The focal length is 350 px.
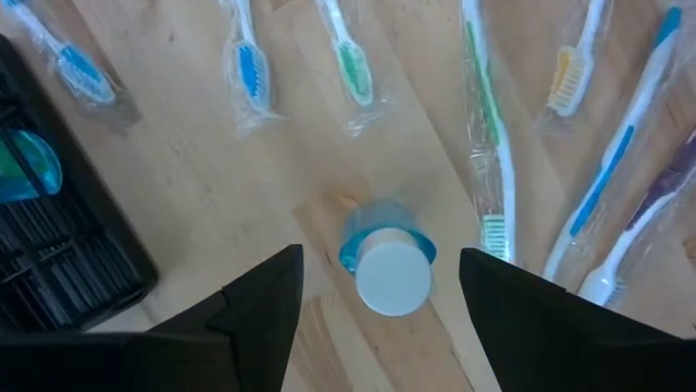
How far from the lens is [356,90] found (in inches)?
7.56

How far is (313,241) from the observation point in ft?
0.674

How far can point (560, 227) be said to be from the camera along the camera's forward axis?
20.2 centimetres

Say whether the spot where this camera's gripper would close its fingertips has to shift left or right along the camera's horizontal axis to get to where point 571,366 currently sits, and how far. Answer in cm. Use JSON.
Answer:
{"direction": "right", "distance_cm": 2.8}

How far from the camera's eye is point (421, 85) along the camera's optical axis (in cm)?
19.4

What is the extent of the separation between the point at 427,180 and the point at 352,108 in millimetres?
58

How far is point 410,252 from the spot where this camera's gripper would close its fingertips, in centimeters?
1.1

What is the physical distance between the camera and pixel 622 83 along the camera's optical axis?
193mm

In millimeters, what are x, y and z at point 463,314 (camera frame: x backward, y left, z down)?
(-210, -67, 69)

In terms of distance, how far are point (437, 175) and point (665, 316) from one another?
6.37 inches

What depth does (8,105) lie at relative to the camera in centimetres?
17.3

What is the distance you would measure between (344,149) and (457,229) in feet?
0.260

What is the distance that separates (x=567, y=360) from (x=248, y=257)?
17.5 cm

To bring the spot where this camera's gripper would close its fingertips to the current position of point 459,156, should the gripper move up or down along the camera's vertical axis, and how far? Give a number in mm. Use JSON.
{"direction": "up", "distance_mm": 43}

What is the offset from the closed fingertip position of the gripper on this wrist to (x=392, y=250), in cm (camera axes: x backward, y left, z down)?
(-0.6, -0.3, -0.2)

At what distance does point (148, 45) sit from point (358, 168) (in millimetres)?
135

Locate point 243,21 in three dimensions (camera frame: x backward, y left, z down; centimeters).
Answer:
(-18.9, 5.9, -9.6)

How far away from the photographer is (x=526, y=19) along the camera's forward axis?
18.9cm

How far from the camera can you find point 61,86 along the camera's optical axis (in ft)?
0.637

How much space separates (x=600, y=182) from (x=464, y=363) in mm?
132

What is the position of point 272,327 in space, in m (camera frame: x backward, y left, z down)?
(-0.077, 0.017, 0.028)

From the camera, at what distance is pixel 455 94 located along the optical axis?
0.194 meters
